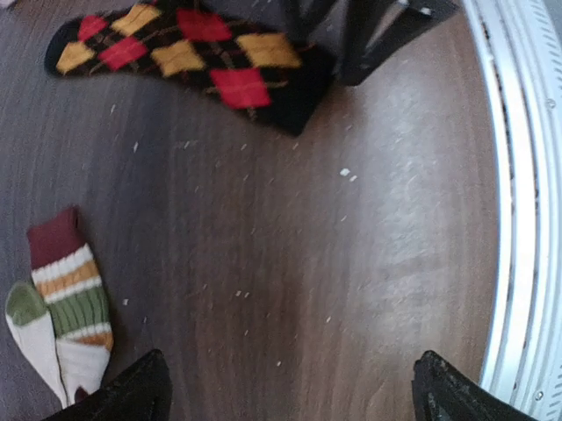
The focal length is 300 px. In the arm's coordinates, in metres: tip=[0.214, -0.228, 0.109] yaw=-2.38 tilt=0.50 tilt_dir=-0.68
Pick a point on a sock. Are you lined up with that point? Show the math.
Sock: pixel (272, 78)
Spot straight below the gripper: (302, 307)
Error right in the image ≈ -0.021 m
Error up in the image ≈ 0.164 m
Image right, in the arm's axes = (cos(yaw), sin(yaw)) = (cos(-2.38), sin(-2.38)) = (-0.724, -0.690)
Image up, in the arm's axes = (-sin(yaw), cos(yaw)) = (0.690, -0.724)
Move = error right * image right + error up * image up = -0.021 * (-0.724, -0.690) + 0.164 * (0.690, -0.724) = (0.128, -0.104) m
Goal = tip + move = (0.214, -0.228) + (0.128, -0.104) = (0.342, -0.332) m
Distance to move = sqrt(0.128^2 + (-0.104)^2) = 0.165 m
Lined up (within 0.02 m)? 0.165 >= 0.02, so no
